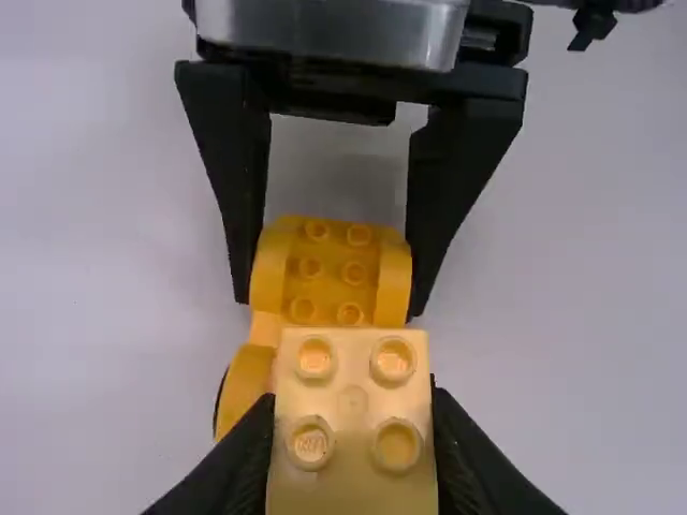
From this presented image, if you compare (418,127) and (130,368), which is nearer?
(130,368)

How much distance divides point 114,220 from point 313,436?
0.158m

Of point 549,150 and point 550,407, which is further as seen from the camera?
point 549,150

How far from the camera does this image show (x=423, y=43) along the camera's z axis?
6.6 centimetres

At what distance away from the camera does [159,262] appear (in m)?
0.181

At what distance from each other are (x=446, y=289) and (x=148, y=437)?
128 millimetres

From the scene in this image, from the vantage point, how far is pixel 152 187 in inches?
7.83

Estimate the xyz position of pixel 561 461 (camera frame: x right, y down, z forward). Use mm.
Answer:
(75, 72, 150)

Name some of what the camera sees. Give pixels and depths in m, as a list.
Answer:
- pale yellow block [354, 420]: 0.083 m

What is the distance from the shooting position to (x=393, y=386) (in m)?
0.085

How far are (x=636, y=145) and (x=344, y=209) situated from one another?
161 millimetres

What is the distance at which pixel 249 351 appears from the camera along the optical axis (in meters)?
0.139

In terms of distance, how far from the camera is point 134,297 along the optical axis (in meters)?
0.173

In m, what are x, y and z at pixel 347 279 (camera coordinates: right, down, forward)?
(-0.002, 0.006, 0.148)

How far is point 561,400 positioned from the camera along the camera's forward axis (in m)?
0.159

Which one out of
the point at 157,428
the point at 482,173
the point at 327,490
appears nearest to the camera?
the point at 327,490

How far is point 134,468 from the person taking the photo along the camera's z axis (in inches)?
5.69

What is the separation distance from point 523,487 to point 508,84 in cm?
10.6
